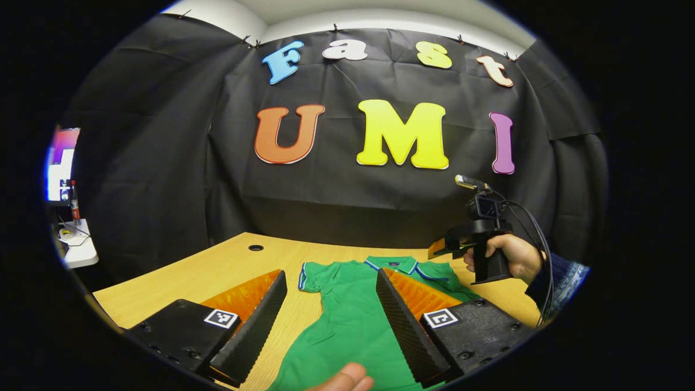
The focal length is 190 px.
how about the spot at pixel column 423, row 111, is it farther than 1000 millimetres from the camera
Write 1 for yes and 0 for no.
0
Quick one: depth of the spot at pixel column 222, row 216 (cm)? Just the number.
69.8
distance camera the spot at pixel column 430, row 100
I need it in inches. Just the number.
24.4
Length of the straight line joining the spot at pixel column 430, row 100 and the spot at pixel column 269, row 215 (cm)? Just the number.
83.1
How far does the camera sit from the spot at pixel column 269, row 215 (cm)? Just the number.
68.7
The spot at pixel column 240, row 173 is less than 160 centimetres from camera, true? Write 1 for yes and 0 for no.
1
